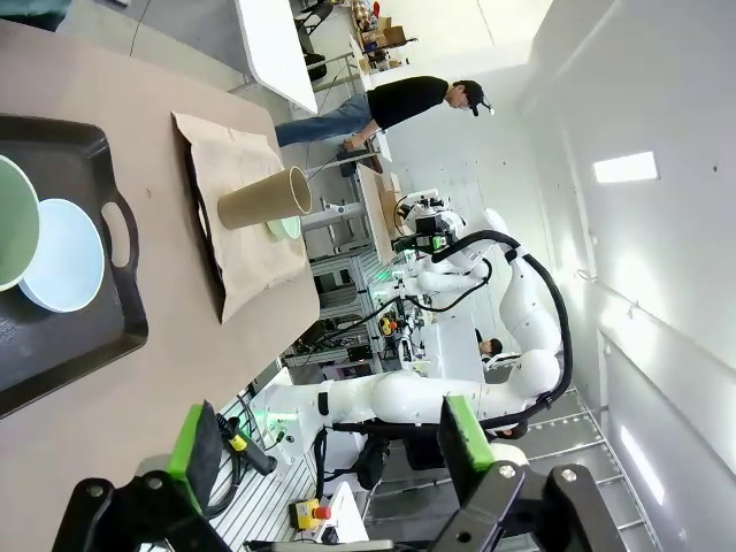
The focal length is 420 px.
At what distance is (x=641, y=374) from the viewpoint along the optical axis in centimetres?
292.2

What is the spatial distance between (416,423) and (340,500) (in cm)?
46.6

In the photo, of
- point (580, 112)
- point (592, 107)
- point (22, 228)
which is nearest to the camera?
point (22, 228)

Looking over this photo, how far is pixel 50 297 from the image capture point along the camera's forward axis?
1.032ft

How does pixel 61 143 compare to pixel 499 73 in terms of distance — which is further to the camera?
pixel 499 73

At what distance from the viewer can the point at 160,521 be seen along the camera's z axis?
8.3 cm

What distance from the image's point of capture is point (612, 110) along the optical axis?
2651mm

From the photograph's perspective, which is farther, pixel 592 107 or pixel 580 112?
pixel 580 112

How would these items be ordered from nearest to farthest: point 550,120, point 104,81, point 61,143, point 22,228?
point 22,228
point 61,143
point 104,81
point 550,120

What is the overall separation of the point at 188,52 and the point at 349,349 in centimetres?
225.2

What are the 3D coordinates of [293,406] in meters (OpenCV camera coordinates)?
(-0.163, 0.302, 1.001)

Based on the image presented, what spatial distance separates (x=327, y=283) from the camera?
3.15 meters

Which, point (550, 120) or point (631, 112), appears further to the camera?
point (550, 120)

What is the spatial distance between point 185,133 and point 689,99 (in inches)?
99.35

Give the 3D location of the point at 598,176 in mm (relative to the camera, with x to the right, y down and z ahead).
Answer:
(2153, -980, 3250)

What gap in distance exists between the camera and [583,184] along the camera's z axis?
3.63m

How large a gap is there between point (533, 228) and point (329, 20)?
3687 millimetres

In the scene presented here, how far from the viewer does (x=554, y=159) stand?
431.7 cm

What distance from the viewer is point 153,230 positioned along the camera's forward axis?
1.829 ft

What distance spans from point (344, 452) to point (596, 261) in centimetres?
307.1

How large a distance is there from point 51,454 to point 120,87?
511 mm

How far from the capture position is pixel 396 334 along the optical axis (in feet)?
8.88

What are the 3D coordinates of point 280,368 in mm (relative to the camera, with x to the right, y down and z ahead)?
(-220, 231, 1129)
